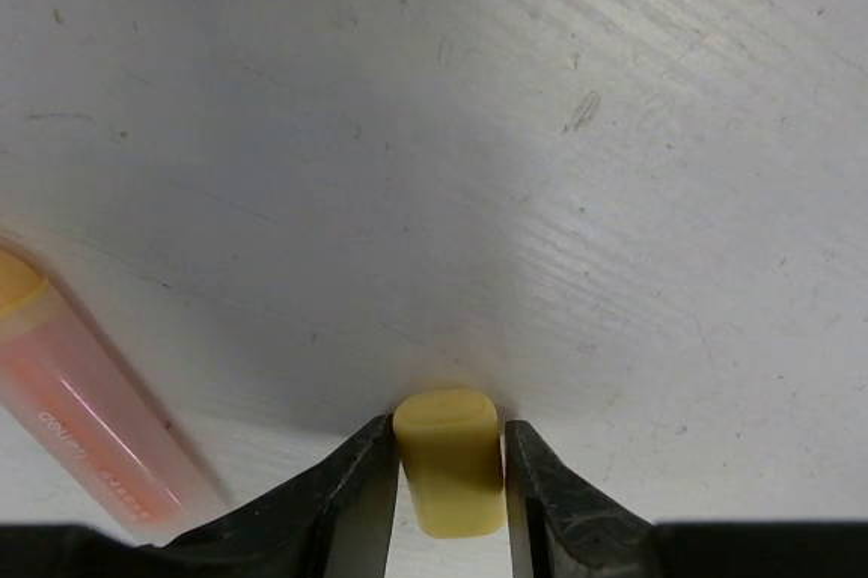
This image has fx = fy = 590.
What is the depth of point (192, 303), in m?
0.125
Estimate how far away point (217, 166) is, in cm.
10.9
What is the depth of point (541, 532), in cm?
8.0
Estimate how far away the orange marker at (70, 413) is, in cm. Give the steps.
Physical size ≈ 2.3 cm
Opposite edges: (37, 440), (121, 373)
Apparent size = √((121 - 37)² + (440 - 373)²) = 107 px
Depth = focal length × physical size / apparent size = 590 × 2.3 / 107 = 12.7 cm
